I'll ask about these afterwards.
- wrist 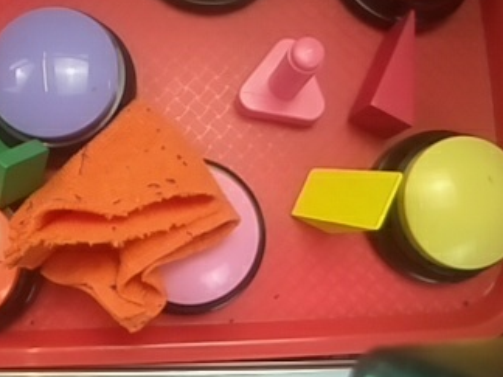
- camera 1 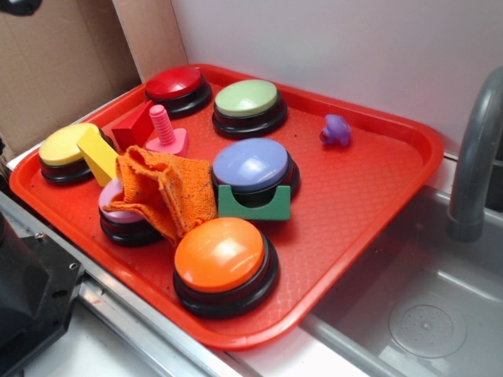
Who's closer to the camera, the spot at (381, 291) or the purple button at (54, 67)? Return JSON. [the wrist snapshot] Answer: {"result": "purple button at (54, 67)"}
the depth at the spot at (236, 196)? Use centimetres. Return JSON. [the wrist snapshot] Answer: {"result_cm": 27.4}
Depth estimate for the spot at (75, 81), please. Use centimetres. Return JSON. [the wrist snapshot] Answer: {"result_cm": 25.8}
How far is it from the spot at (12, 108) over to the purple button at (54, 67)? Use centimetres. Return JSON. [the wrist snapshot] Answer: {"result_cm": 3.0}
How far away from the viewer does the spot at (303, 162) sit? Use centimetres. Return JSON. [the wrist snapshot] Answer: {"result_cm": 31.5}
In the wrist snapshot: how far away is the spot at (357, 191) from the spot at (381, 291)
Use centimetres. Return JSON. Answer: {"result_cm": 7.4}
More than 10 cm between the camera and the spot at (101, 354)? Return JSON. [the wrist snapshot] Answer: {"result": true}
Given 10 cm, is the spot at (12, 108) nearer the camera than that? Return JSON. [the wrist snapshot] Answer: {"result": false}
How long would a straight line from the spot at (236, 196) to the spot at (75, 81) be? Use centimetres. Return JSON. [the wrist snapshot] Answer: {"result_cm": 10.3}
